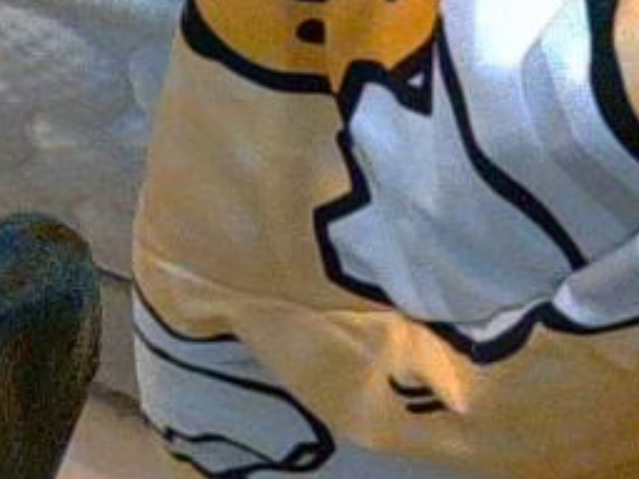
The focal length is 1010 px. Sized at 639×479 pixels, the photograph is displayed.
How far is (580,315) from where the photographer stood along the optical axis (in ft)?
0.662

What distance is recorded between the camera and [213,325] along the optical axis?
1.123 feet

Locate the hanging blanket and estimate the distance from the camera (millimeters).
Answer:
[552,81], 175 millimeters

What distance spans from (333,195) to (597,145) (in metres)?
0.115

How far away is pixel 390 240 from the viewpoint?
266 millimetres

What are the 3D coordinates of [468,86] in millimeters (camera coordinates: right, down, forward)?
(28, -30, 194)

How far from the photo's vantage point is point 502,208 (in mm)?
203

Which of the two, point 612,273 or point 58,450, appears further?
point 612,273

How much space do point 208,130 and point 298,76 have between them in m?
0.041

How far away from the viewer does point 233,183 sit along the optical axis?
294 mm

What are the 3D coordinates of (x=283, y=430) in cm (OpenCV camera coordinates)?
(-1.5, 7.3, 39.3)

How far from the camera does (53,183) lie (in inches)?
17.06

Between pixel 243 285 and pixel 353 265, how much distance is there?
0.049 meters

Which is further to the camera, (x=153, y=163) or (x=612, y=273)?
(x=153, y=163)

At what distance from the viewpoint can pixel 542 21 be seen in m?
0.178

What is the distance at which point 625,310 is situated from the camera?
19.4cm

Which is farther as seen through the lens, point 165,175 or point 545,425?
point 165,175

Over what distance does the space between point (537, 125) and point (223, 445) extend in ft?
0.894
